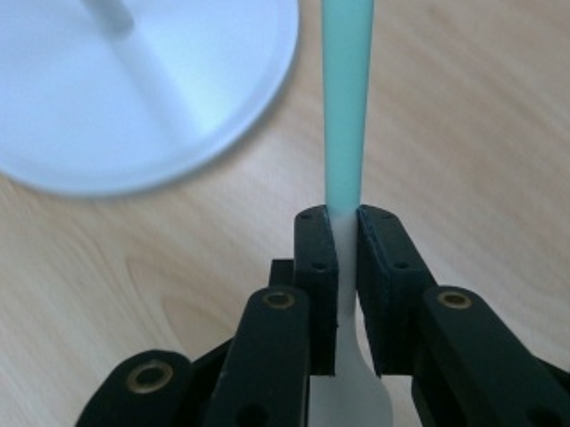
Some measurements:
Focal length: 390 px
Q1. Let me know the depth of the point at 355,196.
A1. 3.8 in

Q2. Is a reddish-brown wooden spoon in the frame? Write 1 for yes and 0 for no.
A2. 0

